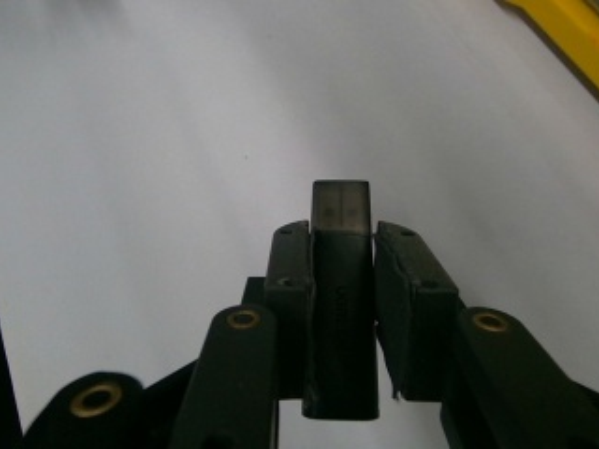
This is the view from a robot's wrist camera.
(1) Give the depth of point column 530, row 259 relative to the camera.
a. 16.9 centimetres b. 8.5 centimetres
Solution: a.
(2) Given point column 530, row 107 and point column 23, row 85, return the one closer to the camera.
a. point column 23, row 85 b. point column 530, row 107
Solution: b.
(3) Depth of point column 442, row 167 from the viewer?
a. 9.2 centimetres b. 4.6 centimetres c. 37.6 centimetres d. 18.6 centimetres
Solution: d.
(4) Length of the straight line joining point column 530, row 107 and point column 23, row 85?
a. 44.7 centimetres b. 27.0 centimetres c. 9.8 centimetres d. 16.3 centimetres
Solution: b.
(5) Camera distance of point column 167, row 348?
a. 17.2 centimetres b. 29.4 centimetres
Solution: a.
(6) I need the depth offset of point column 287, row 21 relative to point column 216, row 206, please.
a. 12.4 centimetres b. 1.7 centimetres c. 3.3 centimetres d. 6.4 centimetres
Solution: c.
